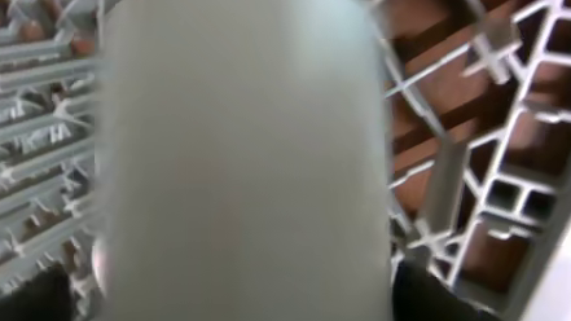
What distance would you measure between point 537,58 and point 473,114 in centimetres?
3.1

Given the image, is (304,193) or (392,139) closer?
(304,193)

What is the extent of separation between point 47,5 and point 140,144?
0.245 metres

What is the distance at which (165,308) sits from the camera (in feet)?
0.248

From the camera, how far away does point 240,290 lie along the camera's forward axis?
0.249 ft

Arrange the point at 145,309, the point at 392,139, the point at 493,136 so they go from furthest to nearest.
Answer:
the point at 392,139
the point at 493,136
the point at 145,309

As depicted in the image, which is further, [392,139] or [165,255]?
[392,139]

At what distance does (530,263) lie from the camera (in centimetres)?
19.0

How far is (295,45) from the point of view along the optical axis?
87 millimetres

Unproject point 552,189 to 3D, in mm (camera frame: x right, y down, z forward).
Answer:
(104, 11, 178)

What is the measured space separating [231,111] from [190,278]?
32mm

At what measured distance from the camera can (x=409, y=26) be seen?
0.185 metres

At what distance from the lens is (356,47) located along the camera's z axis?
0.099 m

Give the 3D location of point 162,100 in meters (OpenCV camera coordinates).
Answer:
(-0.025, -0.012, 0.082)

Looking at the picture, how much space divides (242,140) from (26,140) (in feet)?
1.030

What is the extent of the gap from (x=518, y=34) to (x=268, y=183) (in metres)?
0.136

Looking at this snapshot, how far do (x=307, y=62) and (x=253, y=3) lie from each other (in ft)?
0.055

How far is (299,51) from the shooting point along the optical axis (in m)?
0.087

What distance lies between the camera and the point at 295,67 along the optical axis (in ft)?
0.284

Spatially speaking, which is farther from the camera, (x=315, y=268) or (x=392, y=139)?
(x=392, y=139)

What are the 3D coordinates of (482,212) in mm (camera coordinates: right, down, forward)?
(85, 23, 196)

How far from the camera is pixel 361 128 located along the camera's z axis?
0.318ft

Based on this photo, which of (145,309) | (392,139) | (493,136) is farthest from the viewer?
(392,139)
